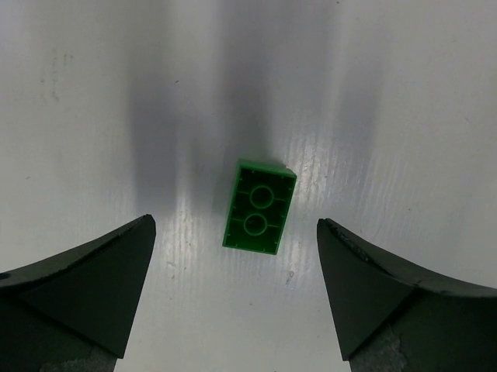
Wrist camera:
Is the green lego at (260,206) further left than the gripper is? No
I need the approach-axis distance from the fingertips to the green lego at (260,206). Approx. 0.016 m
